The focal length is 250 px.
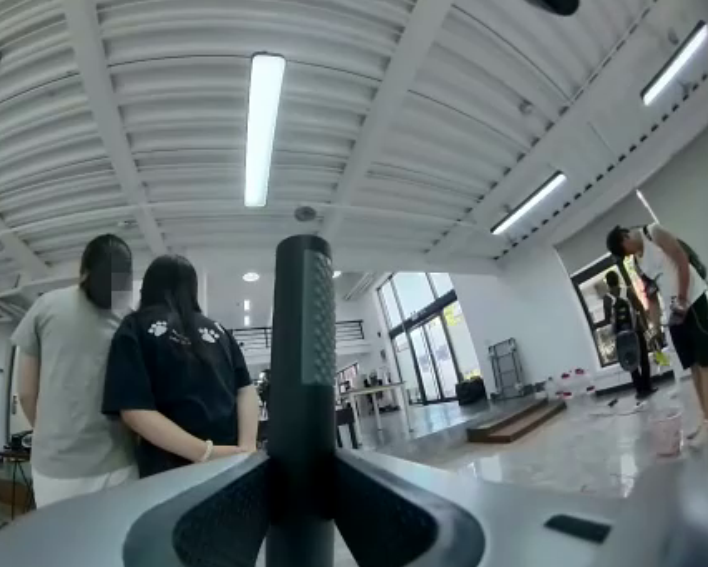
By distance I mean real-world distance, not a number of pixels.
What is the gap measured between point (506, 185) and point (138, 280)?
441.5cm

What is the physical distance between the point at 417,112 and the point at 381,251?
1.95 meters

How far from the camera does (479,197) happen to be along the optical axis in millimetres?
3091

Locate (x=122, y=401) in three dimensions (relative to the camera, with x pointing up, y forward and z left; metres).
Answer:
(-0.267, 0.393, 0.549)

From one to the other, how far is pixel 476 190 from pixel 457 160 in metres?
0.63

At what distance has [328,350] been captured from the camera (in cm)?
10.4

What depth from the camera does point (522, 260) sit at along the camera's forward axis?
446.0 cm

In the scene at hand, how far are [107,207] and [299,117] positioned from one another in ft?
6.18

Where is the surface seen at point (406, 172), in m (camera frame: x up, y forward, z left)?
(1.105, 2.514, -0.537)

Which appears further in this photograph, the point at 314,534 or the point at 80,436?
the point at 80,436

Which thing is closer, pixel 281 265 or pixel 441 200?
pixel 281 265

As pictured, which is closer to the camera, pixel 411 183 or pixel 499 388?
pixel 411 183

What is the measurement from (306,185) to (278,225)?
0.61 metres

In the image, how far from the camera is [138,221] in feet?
5.92

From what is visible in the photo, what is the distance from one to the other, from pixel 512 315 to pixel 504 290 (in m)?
0.49

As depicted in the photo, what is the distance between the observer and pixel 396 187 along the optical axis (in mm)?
2666

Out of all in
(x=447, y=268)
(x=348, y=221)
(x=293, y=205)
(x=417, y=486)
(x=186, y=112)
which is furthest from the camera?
(x=447, y=268)

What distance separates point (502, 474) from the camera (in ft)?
5.50

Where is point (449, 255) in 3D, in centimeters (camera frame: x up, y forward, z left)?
(49.0, 426.3, -158.8)

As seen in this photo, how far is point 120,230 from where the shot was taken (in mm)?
1899

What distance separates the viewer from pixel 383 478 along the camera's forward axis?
6.7 centimetres

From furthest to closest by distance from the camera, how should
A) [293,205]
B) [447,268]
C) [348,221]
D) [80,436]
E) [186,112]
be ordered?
[447,268], [348,221], [293,205], [186,112], [80,436]

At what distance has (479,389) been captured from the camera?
4875 millimetres
